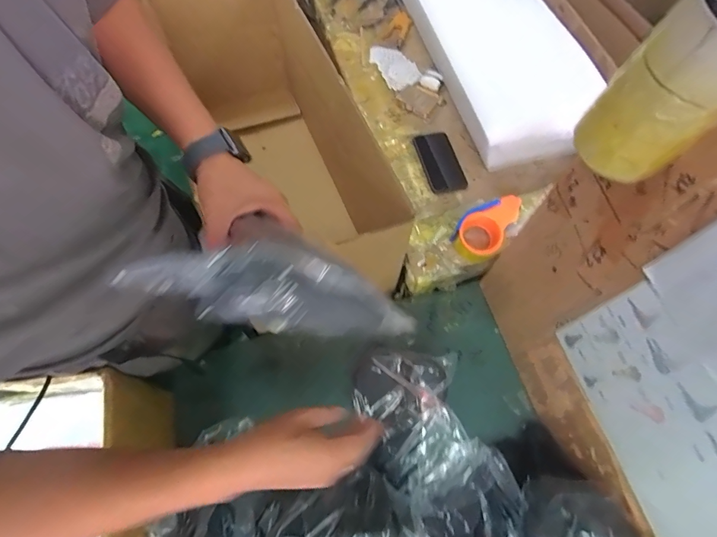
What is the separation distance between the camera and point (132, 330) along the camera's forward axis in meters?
0.494

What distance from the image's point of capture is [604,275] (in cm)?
47.6

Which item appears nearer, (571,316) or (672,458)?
(672,458)

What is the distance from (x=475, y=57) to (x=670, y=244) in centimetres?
81.1

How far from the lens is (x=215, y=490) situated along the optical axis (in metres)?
0.366

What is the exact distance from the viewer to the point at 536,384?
686 millimetres

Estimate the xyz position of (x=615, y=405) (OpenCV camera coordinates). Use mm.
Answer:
(335, 178, 503)

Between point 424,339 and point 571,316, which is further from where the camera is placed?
point 424,339

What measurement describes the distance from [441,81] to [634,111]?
0.716 metres

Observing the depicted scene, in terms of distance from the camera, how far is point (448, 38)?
1055 mm

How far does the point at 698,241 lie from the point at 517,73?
733 mm

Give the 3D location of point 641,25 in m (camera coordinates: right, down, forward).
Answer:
(0.582, -0.500, 0.794)

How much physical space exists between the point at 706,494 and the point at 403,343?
0.453 metres

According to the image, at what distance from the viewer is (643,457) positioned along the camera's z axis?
476 mm

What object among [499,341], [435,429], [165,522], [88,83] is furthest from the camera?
[499,341]

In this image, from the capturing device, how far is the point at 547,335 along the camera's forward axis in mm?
617

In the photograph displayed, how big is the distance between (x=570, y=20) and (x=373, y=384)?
892 mm

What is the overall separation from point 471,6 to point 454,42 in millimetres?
99

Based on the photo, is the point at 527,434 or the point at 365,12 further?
the point at 365,12

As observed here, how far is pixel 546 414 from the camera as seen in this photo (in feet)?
2.225

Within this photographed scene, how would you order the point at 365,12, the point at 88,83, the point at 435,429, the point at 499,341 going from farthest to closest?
the point at 365,12
the point at 499,341
the point at 435,429
the point at 88,83

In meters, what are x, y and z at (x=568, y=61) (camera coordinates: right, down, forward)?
(0.452, -0.447, 0.832)

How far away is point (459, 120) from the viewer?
907 mm
